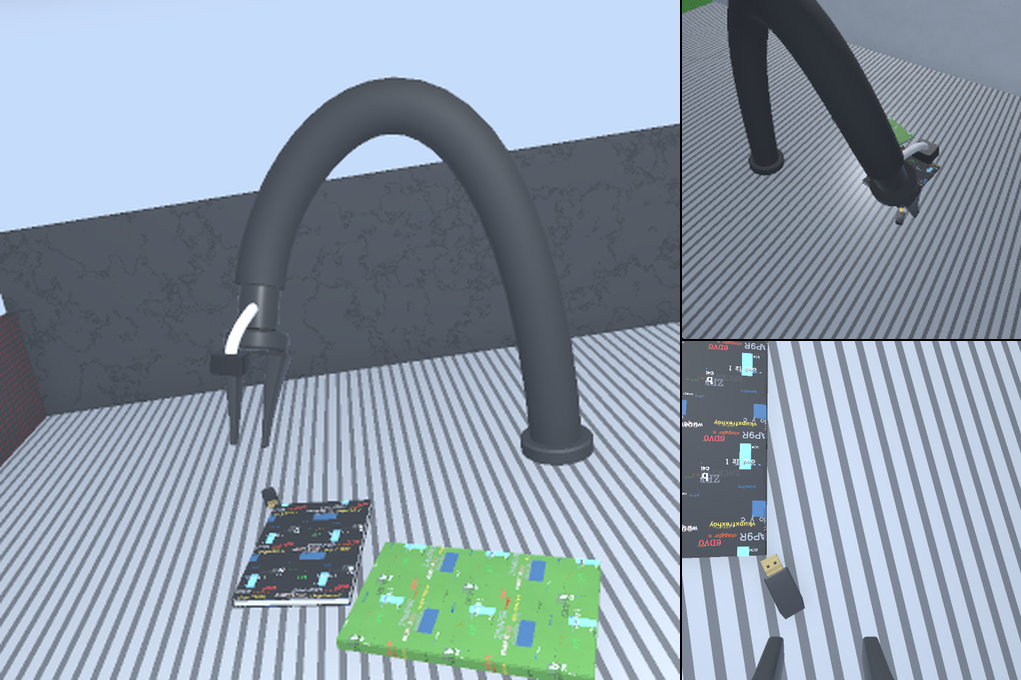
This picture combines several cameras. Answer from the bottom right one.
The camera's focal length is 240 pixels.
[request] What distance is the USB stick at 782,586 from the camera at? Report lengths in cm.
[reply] 16cm
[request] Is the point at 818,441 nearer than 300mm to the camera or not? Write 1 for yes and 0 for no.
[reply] 1
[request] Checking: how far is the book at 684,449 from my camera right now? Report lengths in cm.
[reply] 16cm
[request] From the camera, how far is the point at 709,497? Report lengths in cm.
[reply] 16cm
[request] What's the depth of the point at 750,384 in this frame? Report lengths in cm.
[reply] 18cm
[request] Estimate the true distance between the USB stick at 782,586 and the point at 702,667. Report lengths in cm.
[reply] 7cm
